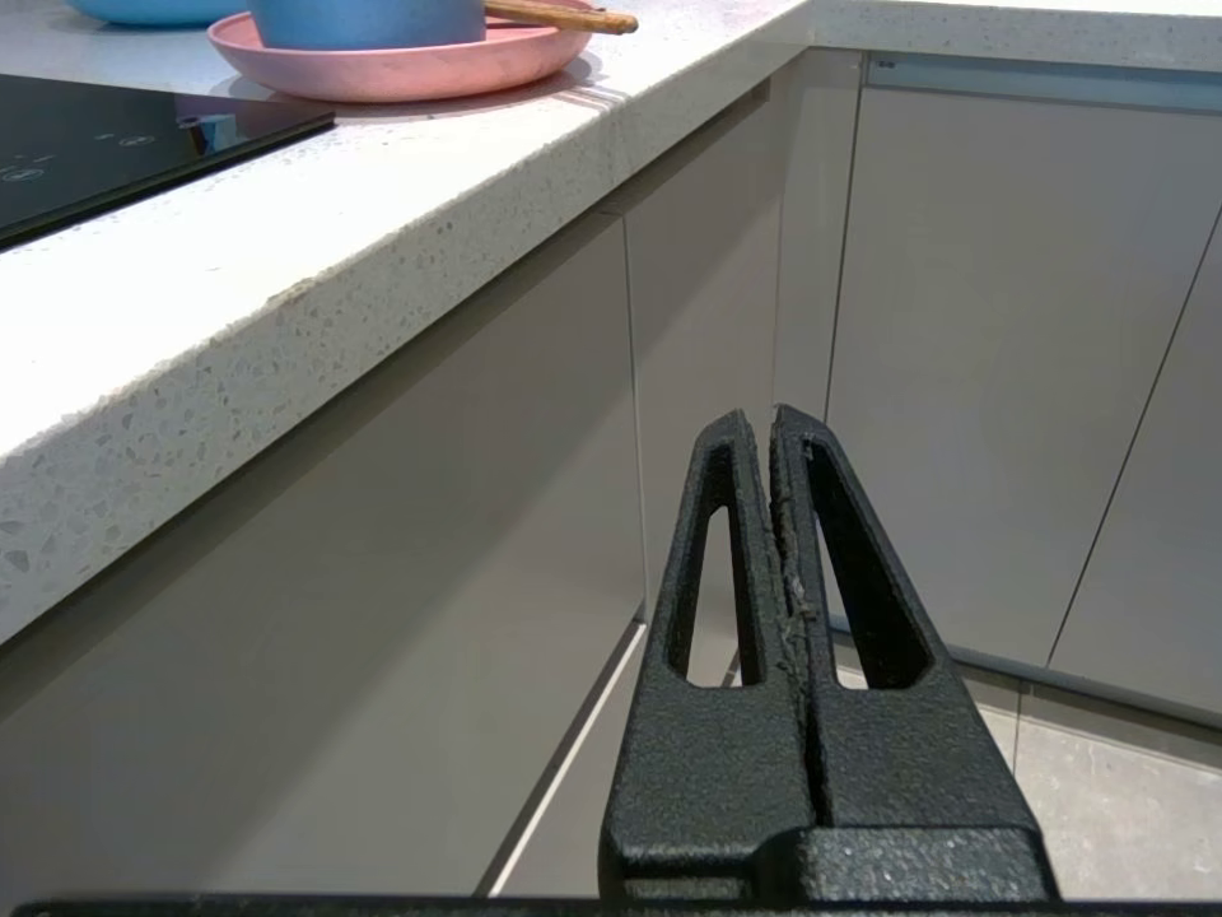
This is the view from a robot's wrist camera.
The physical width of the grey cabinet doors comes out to 0.307m.
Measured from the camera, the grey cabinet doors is 0.840m away.
